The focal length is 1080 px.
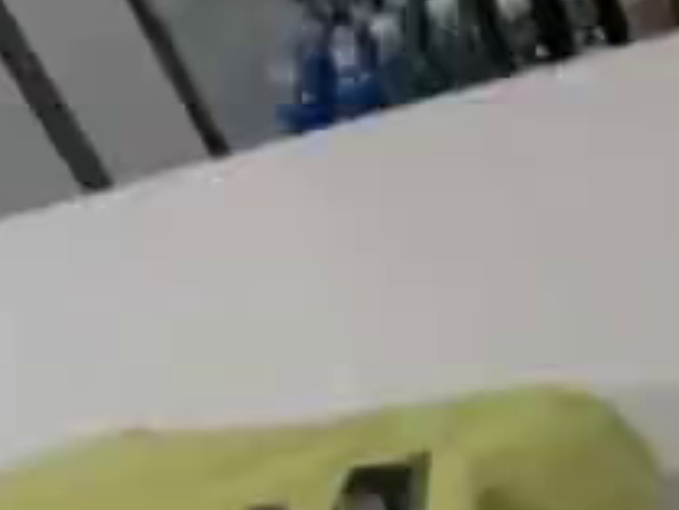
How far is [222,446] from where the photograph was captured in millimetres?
341

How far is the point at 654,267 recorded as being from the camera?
1.102ft

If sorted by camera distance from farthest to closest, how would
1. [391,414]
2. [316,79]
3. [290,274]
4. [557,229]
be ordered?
[316,79], [290,274], [557,229], [391,414]

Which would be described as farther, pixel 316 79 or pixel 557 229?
pixel 316 79

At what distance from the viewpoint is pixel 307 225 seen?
0.459m

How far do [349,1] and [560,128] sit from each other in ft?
3.562

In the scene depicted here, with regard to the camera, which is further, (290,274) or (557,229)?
(290,274)

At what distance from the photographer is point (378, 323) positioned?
37.8 centimetres

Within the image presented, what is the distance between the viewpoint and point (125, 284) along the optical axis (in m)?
0.488

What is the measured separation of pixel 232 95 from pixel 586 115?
1285 mm

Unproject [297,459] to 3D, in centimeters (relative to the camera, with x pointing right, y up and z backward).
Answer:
(-1.1, -5.8, -31.5)

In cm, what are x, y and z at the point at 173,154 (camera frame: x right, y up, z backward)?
(-30.5, 19.3, -216.3)

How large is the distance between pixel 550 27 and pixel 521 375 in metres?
1.001

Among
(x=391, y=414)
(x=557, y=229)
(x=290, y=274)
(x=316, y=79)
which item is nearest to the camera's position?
(x=391, y=414)

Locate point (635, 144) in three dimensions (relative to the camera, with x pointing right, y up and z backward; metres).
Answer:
(0.113, 0.042, -0.399)

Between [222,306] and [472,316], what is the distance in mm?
118

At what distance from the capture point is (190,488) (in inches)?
13.00

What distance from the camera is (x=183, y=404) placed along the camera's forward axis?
39.1 cm

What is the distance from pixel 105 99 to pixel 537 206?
5.953 ft

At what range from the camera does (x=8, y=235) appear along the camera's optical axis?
59.0cm

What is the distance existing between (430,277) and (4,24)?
6.018ft

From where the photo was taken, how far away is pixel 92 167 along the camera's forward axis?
2.198m
